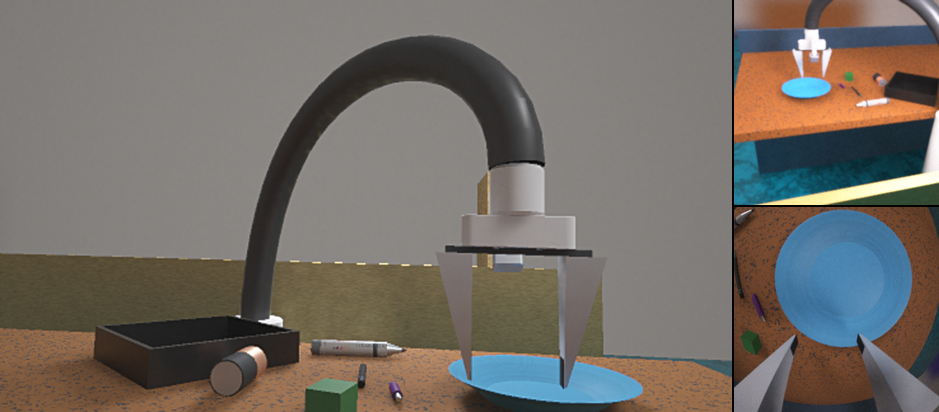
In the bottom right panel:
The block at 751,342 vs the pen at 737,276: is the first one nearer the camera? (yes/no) No.
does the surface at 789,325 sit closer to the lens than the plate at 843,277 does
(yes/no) No.
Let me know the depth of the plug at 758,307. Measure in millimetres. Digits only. 105
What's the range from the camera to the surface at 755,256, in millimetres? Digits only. 86
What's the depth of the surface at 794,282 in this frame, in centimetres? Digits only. 9.7
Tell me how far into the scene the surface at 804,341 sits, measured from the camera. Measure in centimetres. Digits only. 14.1
